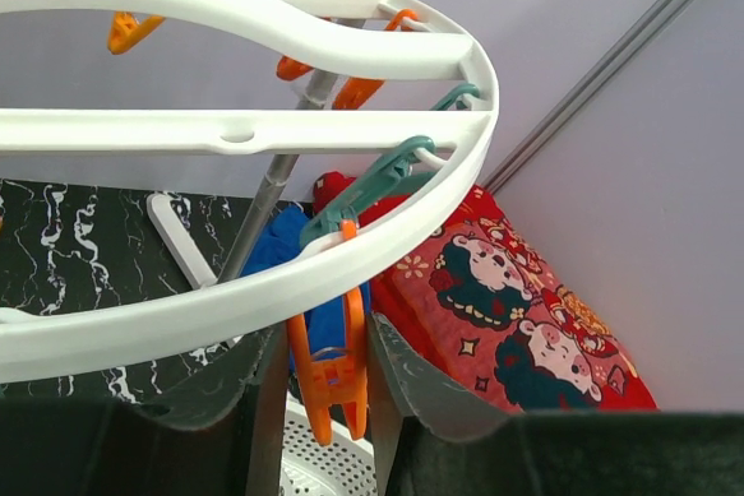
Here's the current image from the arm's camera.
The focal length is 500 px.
Measured from the fingertips, the orange clip at (328, 381) is 0.019 m away.
